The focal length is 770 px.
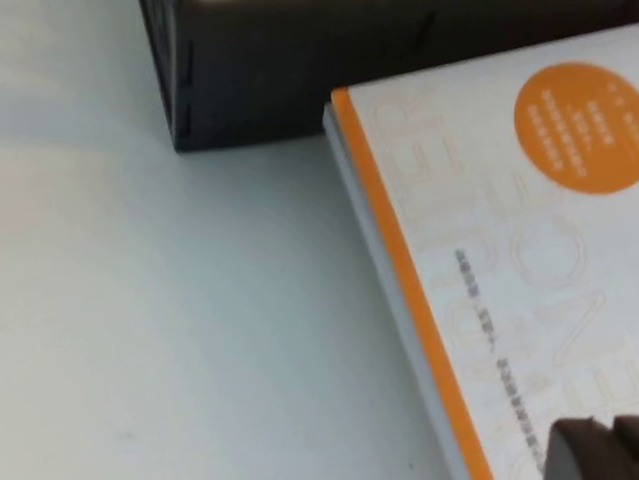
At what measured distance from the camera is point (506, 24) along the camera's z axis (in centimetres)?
30.3

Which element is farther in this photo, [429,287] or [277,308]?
[277,308]

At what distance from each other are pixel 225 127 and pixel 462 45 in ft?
0.335

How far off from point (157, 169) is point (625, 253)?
0.192 metres

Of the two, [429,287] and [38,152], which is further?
[38,152]

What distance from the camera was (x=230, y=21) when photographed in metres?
0.262

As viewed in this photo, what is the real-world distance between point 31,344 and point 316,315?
4.49 inches

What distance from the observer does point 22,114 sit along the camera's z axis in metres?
0.336

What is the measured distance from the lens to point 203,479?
0.945ft

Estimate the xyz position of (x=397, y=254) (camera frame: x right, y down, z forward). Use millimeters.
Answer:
(25, 5, 246)

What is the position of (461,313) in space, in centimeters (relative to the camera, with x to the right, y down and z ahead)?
(4.4, 2.3, 24.0)

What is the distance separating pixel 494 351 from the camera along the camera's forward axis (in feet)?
0.775

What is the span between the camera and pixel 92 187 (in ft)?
1.076

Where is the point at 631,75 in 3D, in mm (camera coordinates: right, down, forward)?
(113, -59, 287)

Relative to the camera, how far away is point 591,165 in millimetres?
269

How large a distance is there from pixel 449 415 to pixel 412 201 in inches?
2.75

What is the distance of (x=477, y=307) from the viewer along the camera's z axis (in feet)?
0.791

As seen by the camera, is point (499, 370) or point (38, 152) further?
point (38, 152)

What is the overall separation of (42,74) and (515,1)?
203mm

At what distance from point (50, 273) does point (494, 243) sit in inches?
6.92

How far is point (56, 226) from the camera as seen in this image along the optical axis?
1.043ft
